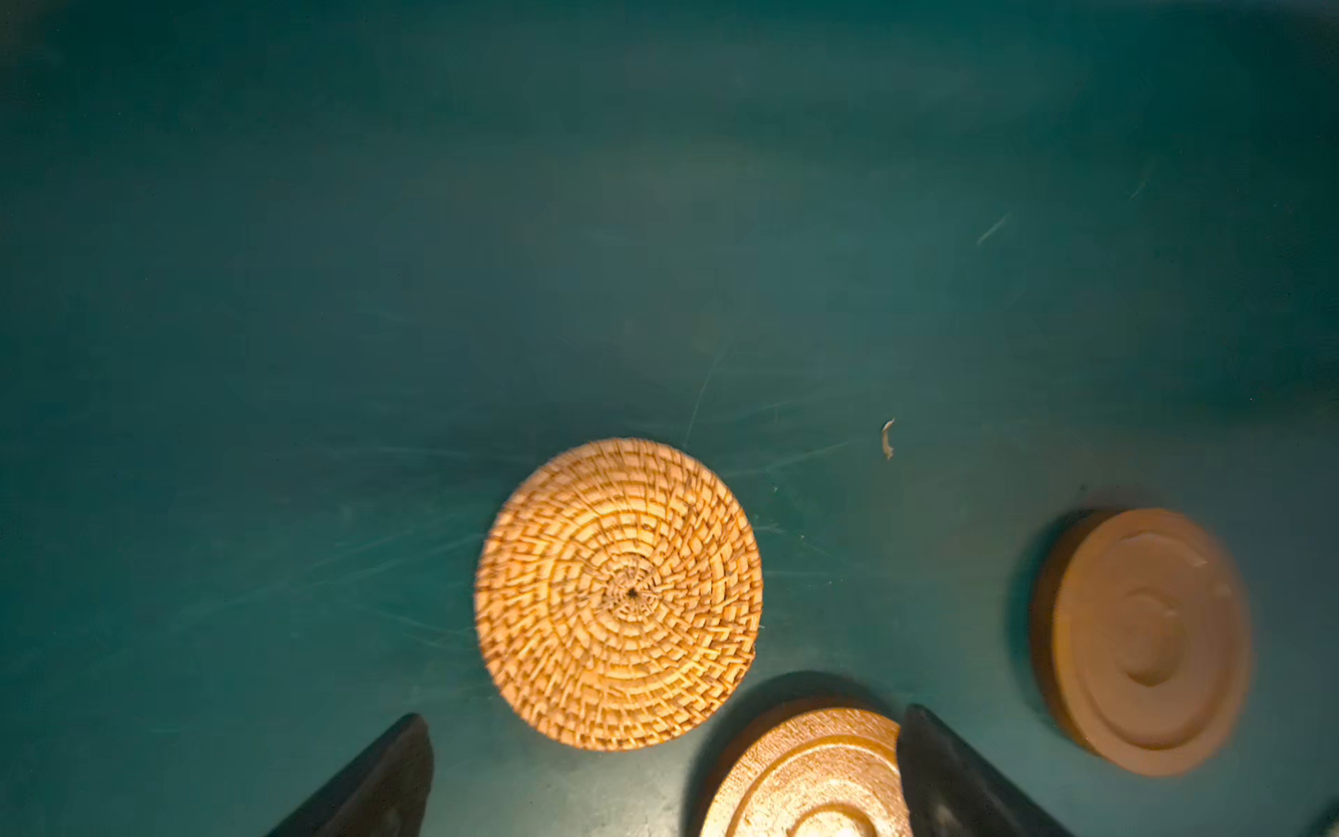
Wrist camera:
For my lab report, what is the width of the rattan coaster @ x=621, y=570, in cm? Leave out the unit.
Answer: 10.4
